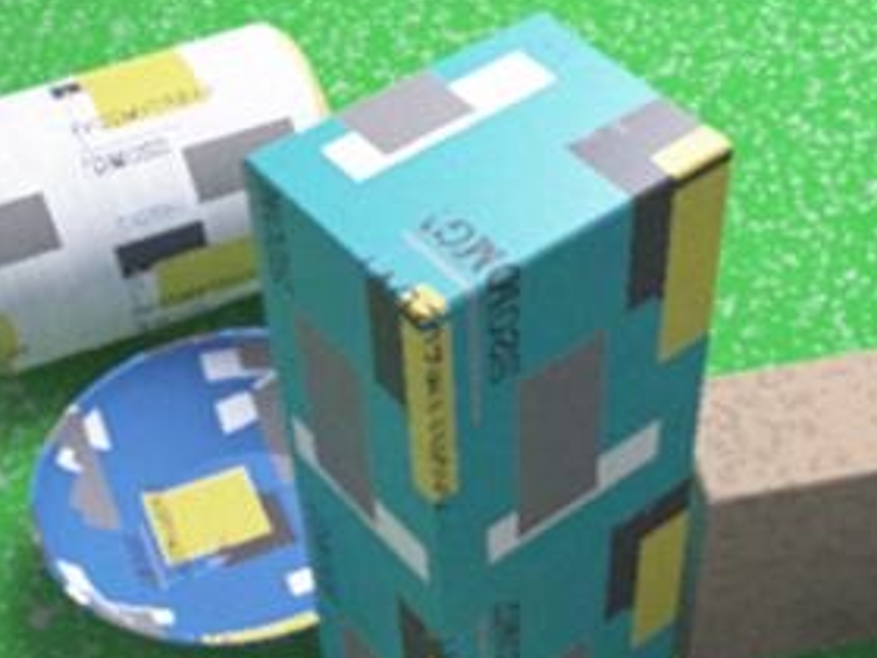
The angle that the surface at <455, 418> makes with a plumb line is 0°.
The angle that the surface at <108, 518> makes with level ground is 41°.
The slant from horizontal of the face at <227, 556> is 0°.
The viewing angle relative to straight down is 45°.
